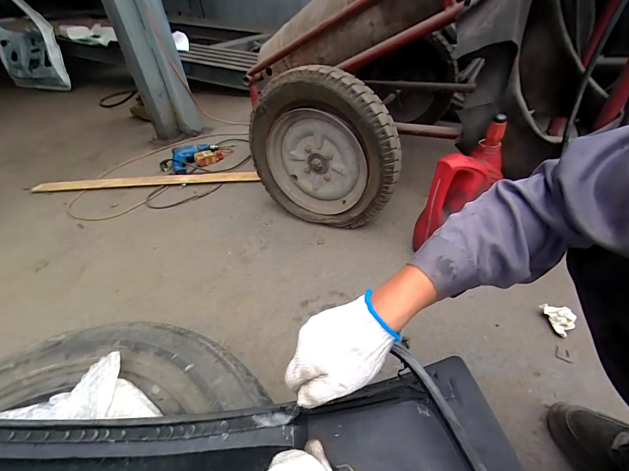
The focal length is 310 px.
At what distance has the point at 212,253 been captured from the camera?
0.96 m

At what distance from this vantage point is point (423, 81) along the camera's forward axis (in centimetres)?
139.9

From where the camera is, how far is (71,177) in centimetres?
151.3

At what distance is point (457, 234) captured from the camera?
320 mm

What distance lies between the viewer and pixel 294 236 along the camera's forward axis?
99.8cm

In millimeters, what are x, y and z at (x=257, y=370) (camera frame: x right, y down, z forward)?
(-116, 277, 636)

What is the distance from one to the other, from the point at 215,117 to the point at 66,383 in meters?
1.77

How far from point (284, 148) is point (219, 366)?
693 millimetres

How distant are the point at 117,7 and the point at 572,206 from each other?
1.90 m

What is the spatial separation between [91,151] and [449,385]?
2003mm

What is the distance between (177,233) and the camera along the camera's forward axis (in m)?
1.05

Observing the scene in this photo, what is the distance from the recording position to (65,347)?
0.46 metres

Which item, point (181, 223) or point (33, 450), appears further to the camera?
point (181, 223)

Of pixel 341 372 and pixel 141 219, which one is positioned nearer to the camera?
pixel 341 372

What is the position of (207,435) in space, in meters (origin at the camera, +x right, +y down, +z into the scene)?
(-0.119, 0.222, 0.345)

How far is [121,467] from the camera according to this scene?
1.100ft

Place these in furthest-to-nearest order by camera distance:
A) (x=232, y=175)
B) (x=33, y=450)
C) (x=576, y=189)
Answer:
(x=232, y=175), (x=33, y=450), (x=576, y=189)

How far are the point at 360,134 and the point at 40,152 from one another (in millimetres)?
1863

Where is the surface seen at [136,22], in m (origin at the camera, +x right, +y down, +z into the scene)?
(-0.840, -1.007, 1.473)

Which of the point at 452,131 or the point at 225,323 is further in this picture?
the point at 452,131

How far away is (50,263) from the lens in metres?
0.98

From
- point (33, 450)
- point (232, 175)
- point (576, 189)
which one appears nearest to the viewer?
point (576, 189)

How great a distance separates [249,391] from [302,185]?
0.71m
